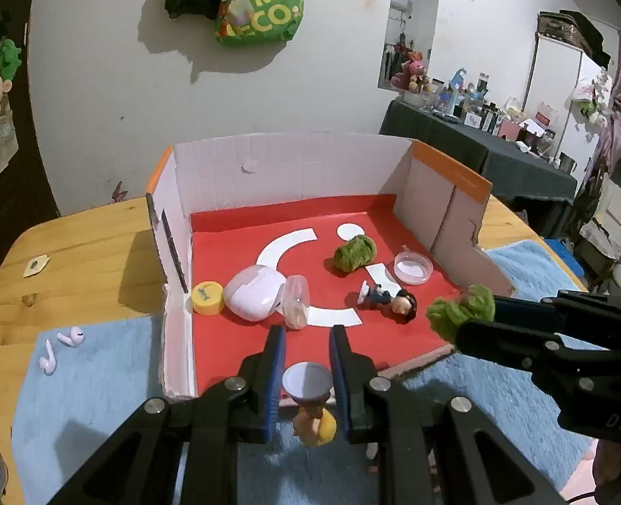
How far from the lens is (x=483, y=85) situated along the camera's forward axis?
108.6cm

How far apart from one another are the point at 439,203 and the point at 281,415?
0.263 metres

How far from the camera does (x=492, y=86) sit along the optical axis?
120.8 cm

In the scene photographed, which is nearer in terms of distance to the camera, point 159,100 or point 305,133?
point 305,133

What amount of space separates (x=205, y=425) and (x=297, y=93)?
1292 mm

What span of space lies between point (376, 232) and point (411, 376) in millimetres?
179

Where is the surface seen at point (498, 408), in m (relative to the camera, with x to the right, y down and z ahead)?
(0.158, 0.128, 0.156)

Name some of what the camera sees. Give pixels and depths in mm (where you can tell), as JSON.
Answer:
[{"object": "open cardboard box", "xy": [293, 171], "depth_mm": 286}, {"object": "green ball", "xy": [355, 253], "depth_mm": 248}, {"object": "yellow cap", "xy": [208, 297], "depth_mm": 208}, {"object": "clear round lid", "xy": [413, 268]}, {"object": "small figurine", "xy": [388, 301], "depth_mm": 222}, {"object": "white earbud case", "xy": [254, 294], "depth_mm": 201}]

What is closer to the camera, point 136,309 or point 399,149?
point 136,309

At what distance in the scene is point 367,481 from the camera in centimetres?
12.2

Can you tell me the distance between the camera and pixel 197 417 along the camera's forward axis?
0.198ft

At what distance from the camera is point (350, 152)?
290 mm

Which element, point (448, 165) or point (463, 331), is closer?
point (463, 331)

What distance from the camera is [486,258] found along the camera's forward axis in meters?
0.221

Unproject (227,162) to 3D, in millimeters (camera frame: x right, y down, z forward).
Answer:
(-84, -91, 254)

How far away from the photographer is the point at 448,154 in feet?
3.020

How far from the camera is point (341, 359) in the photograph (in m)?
0.092

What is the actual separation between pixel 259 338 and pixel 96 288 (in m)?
0.194
